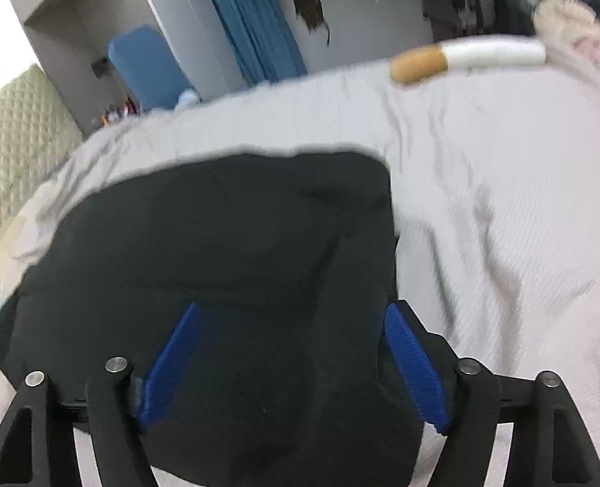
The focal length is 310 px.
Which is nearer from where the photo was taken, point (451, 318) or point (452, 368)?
point (452, 368)

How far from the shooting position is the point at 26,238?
56.6cm

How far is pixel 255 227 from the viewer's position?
0.22m

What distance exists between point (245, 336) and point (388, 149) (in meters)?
0.38

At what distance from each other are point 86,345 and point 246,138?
539 mm

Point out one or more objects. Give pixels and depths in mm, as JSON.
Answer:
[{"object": "cigarette-shaped pillow", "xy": [466, 56], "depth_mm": 524}]

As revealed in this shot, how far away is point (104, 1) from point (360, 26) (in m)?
1.68

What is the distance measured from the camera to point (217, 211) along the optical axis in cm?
22.7

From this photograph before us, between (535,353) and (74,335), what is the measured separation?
15.32 inches

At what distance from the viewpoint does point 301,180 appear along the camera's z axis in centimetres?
25.2

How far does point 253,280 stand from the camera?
0.20 m

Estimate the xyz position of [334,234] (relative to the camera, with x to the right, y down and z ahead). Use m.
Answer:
(0.025, -0.007, 0.223)

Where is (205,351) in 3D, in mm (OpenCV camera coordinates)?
(-56, 65, 169)

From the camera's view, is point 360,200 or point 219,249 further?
point 360,200

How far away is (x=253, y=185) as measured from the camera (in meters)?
0.24

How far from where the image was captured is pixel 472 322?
0.24m

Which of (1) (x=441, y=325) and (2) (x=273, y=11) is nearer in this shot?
(1) (x=441, y=325)

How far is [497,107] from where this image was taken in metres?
0.44
